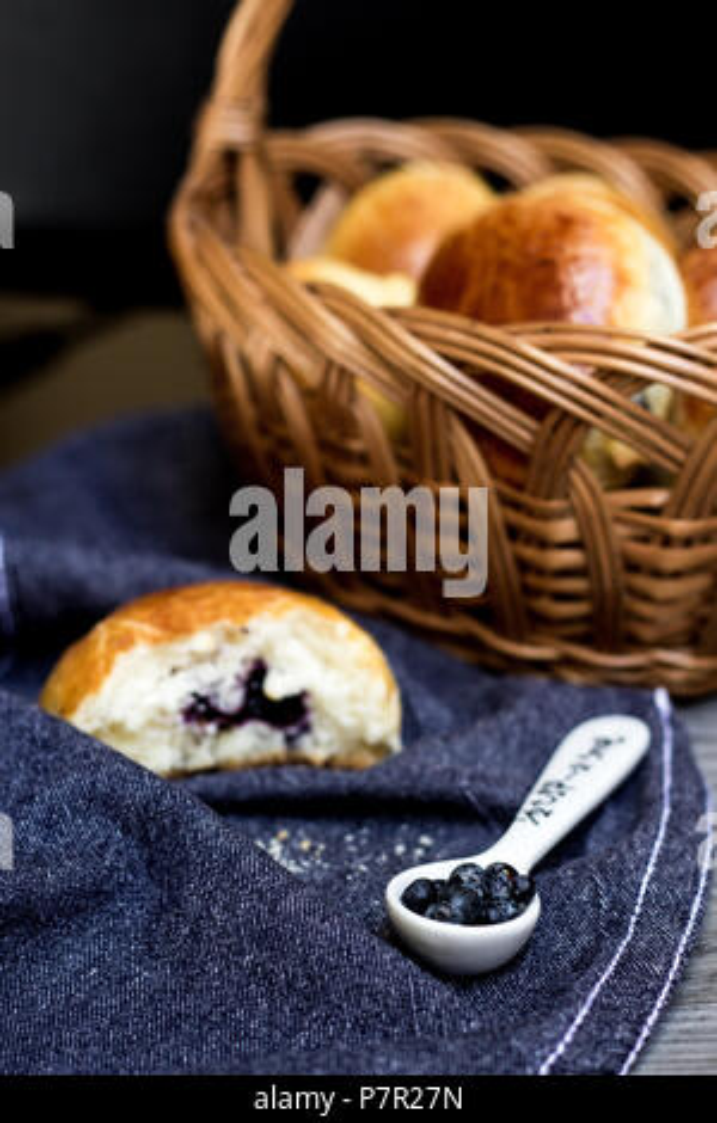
the spoon handle near x=572, y=787 depth estimate - 56.2 cm
closer to camera (the spot at pixel x=555, y=596 vs the spot at pixel x=51, y=815) - The spot at pixel x=51, y=815
measured distance the dark blue jam near x=254, y=708 to the spoon handle near x=572, y=787 - 10.1 cm
the spot at pixel x=51, y=815–the glazed bun top near x=558, y=266 distance - 22.9 cm
estimated depth of the dark blue jam near x=254, y=708 - 60.5 cm
3D distance between the spot at pixel x=440, y=663 and the spot at pixel x=555, y=596 - 5.3 cm
range to the glazed bun top near x=558, y=266 - 62.3 cm
the spot at pixel x=591, y=629 distance from lens - 62.7 cm
